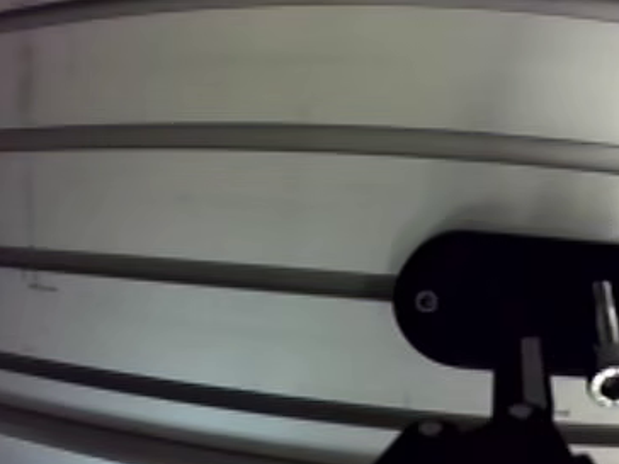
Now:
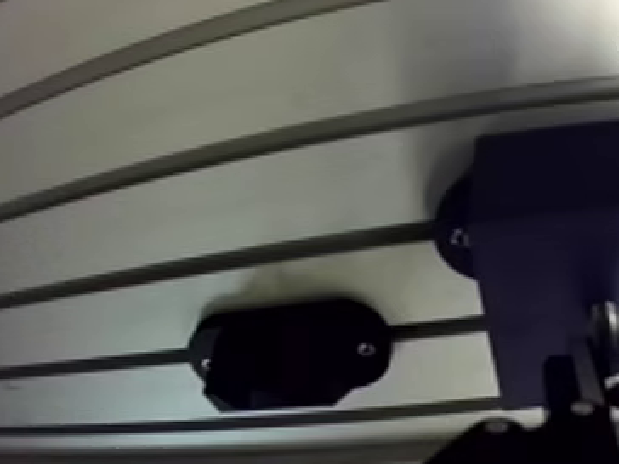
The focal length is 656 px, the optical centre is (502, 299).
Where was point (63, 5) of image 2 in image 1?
out of view
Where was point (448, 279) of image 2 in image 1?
out of view
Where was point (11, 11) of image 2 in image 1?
out of view
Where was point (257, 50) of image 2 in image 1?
out of view
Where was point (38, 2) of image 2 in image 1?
out of view
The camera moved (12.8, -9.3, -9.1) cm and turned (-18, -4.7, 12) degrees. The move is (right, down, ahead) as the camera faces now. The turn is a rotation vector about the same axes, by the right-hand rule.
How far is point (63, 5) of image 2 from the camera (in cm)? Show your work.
Match in image 1: out of view, so can't triangulate
Estimated depth: about 19.9 cm
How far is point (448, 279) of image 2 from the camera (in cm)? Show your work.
Match in image 1: out of view, so can't triangulate
Estimated depth: about 27.8 cm
